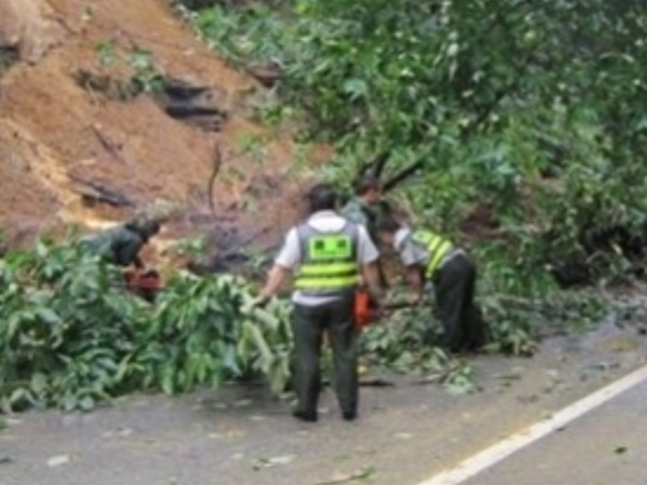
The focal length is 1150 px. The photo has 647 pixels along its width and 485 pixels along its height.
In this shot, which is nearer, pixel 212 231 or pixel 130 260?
pixel 130 260

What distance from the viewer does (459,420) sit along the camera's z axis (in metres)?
8.13

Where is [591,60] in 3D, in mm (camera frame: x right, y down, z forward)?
(2795, -1901, 11767)

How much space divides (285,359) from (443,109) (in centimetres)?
396

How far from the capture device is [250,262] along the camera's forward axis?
50.5 feet

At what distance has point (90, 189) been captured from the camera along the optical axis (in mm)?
17688

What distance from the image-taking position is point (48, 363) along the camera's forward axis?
9169 millimetres

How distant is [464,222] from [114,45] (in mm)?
7747

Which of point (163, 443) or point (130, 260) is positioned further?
point (130, 260)

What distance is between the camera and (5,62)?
19.0m

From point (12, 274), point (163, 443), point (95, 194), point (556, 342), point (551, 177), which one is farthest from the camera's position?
point (95, 194)

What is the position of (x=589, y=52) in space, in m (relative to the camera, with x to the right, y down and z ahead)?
(2.77, -1.98, 11.78)

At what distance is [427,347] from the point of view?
1084 cm

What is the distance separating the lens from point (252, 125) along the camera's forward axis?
823 inches

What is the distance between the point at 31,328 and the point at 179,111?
11.8 metres

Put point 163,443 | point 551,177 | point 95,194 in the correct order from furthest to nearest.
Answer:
point 95,194
point 551,177
point 163,443

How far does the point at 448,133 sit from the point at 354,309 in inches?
161

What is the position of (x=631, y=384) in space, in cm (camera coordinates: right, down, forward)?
(254, 118, 941)

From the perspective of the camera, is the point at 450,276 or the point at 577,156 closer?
the point at 450,276

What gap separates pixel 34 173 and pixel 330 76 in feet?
23.1

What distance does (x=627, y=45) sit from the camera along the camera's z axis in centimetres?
1170

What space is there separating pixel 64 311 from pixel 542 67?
5.41m

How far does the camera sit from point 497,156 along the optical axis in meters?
11.8
